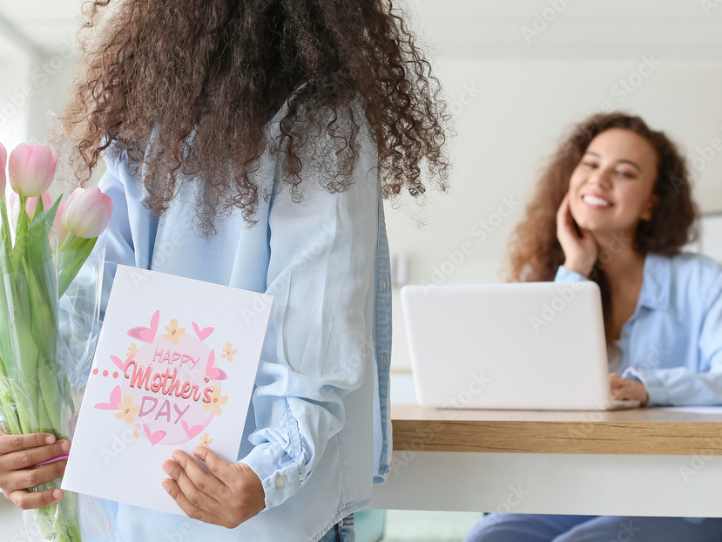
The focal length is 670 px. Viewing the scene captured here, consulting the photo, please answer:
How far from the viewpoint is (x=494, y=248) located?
14.7 ft

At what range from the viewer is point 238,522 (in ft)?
1.80

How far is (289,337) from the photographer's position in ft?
1.96

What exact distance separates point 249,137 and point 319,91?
0.28ft

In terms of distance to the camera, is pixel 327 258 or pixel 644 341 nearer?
pixel 327 258

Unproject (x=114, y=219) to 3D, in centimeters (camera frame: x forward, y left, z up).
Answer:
(73, 27, 6)

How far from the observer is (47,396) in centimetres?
58

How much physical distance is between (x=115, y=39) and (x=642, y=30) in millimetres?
4135

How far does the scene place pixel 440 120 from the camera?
820mm

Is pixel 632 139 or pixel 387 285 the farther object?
pixel 632 139

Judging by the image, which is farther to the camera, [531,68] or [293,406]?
[531,68]

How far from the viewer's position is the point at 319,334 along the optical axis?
59cm

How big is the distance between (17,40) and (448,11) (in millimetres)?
2578

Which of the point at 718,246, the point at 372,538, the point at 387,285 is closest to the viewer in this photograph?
the point at 387,285

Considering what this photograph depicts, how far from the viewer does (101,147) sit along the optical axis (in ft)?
2.30

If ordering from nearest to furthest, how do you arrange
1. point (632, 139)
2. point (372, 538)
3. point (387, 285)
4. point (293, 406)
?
point (293, 406), point (387, 285), point (372, 538), point (632, 139)

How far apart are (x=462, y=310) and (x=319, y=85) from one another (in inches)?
19.9

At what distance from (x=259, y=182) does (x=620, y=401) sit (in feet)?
2.58

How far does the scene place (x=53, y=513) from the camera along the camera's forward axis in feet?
1.97

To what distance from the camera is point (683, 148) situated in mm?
4298

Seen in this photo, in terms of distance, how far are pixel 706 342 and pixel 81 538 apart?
1417 mm

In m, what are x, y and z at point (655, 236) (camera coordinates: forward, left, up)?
(1.85, -0.82, 0.10)

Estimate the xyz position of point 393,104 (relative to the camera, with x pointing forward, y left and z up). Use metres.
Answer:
(0.73, -0.04, 0.18)
